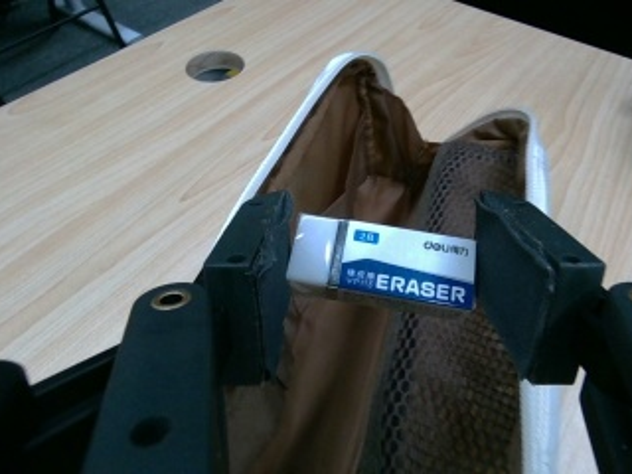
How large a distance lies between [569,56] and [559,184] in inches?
7.28

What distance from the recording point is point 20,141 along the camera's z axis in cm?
32.0

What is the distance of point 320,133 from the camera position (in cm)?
18.6

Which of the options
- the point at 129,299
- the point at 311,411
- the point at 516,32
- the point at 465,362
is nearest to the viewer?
the point at 465,362

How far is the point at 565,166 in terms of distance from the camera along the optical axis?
293mm

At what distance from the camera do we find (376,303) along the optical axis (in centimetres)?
10.4

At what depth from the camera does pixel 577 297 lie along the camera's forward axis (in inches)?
2.82

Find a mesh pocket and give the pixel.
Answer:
(449,376)

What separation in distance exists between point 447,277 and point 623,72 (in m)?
0.40

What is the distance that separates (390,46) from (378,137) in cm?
18.7

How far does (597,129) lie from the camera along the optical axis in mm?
318

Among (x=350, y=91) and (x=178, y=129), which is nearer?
(x=350, y=91)

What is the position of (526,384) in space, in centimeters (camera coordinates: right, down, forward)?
(5.6, 3.9, 10.9)

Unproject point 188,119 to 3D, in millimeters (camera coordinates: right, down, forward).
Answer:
(-95, -88, 332)

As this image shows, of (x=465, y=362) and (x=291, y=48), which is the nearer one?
(x=465, y=362)

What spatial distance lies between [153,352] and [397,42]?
40.5 cm

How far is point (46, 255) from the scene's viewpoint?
257mm

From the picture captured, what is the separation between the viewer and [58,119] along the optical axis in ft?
1.10
